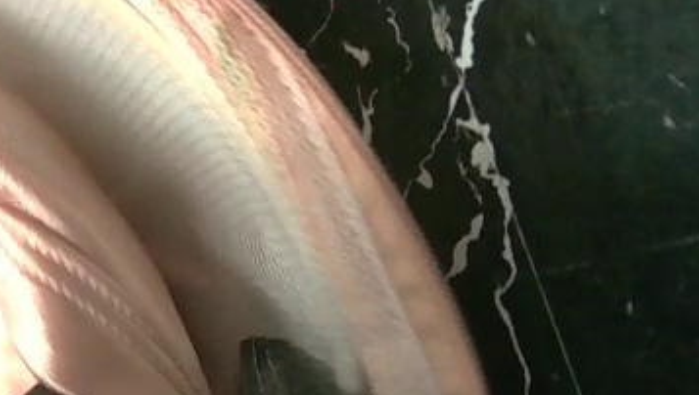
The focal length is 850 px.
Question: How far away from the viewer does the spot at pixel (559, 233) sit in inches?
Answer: 4 in

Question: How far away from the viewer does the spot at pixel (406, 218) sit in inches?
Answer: 5 in

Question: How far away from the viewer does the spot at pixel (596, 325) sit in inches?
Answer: 4 in

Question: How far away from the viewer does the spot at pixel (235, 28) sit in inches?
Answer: 4 in

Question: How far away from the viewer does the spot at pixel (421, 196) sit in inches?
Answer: 5 in

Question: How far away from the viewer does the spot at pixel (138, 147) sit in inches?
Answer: 5 in

